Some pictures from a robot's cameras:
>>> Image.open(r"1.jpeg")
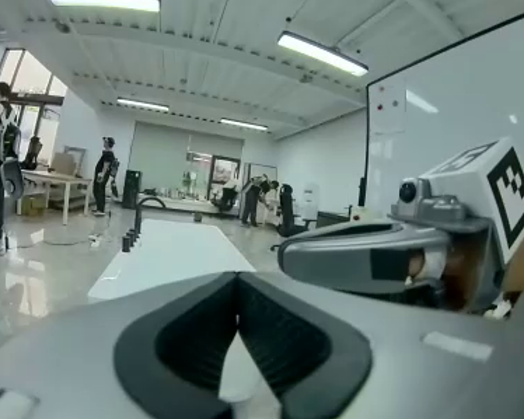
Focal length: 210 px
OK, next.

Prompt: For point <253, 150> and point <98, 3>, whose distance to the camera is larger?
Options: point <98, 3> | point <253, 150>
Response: point <253, 150>

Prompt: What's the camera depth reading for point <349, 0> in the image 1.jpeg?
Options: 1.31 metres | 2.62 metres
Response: 1.31 metres

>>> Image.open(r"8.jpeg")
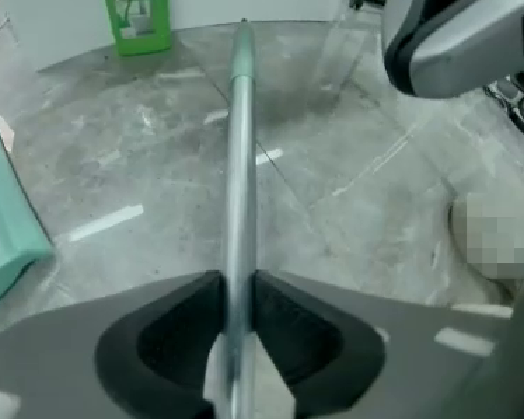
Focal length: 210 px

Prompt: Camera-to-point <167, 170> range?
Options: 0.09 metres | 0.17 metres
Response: 0.17 metres

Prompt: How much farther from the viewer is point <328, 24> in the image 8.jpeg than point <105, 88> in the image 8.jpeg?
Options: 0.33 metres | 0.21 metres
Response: 0.21 metres

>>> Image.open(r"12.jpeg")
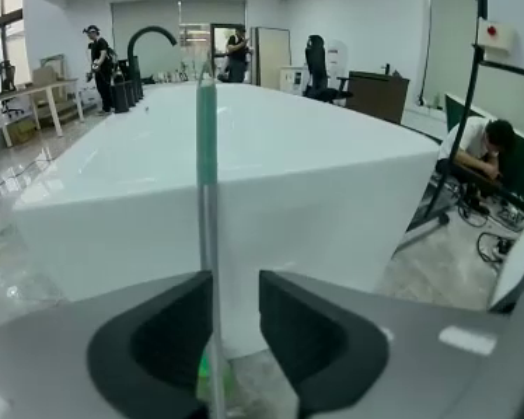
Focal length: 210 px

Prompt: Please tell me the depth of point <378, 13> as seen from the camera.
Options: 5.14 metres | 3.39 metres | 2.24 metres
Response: 2.24 metres

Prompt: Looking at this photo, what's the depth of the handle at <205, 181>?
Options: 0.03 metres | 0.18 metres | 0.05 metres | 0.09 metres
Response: 0.18 metres

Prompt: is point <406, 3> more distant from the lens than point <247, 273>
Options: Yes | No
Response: Yes

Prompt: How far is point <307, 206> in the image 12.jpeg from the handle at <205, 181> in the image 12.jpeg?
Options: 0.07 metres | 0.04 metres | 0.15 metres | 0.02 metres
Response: 0.15 metres

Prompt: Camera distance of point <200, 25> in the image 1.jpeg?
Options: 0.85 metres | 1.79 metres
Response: 1.79 metres

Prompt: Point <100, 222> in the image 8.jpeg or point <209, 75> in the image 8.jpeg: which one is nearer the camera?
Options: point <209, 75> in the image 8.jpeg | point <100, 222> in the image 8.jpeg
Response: point <100, 222> in the image 8.jpeg

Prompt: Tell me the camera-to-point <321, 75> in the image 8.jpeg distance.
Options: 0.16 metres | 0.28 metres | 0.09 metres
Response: 0.28 metres

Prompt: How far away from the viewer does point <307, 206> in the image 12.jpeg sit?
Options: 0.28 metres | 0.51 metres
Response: 0.28 metres

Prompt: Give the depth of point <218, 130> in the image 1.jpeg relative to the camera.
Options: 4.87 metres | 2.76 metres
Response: 4.87 metres

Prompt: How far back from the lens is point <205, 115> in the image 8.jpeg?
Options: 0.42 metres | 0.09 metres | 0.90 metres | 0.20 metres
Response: 0.20 metres

